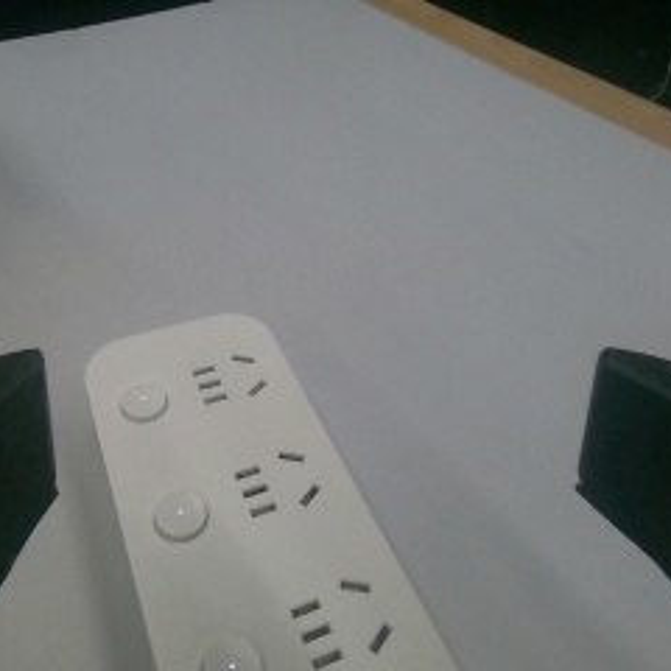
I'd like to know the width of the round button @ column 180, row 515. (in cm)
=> 1.4 centimetres.
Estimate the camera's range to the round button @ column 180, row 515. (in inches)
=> 6.6 inches.
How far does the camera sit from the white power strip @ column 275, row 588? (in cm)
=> 15.8 centimetres.
